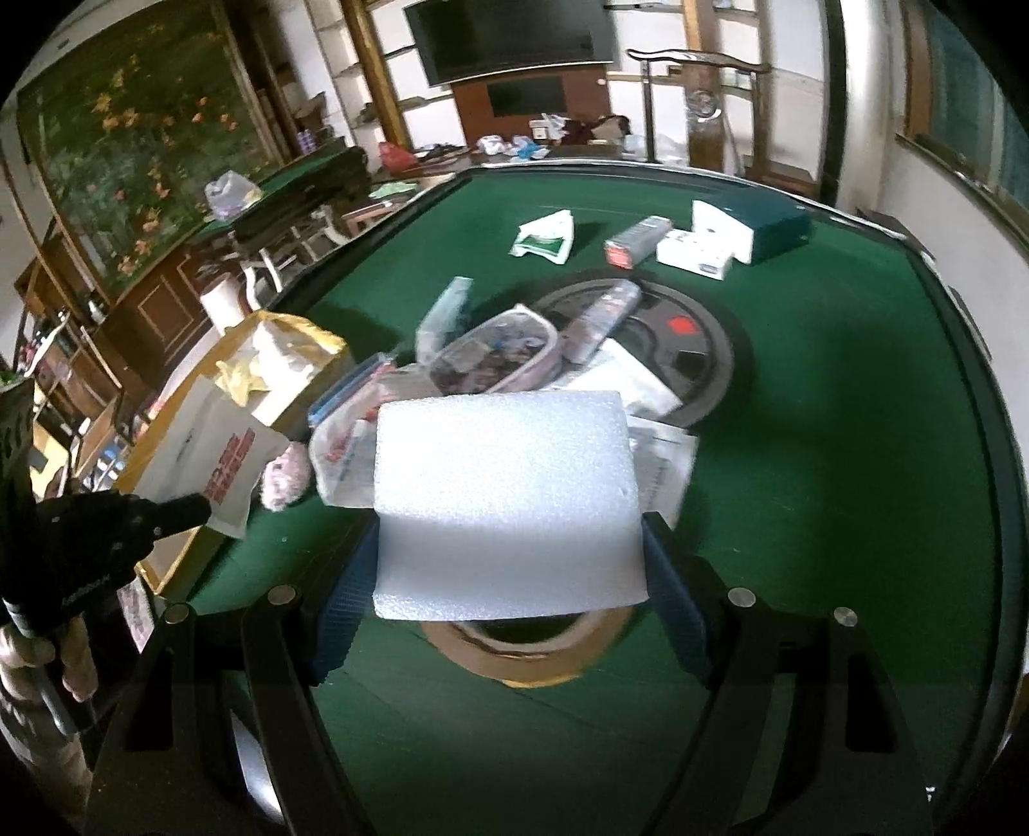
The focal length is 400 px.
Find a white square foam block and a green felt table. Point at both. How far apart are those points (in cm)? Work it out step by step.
White square foam block: pixel (505, 499), depth ≈ 11.2 cm
Green felt table: pixel (837, 449), depth ≈ 21.6 cm
Difference in the image plane ≈ 24.1 cm
Depth difference = 21.6 − 11.2 = 10.4 cm
Total distance = √(difference in the image plane² + depth difference²) = √(24.1² + 10.4²) = 26.2 cm
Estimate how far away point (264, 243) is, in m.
1.431
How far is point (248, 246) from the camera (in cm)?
135.8
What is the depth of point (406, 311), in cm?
41.4
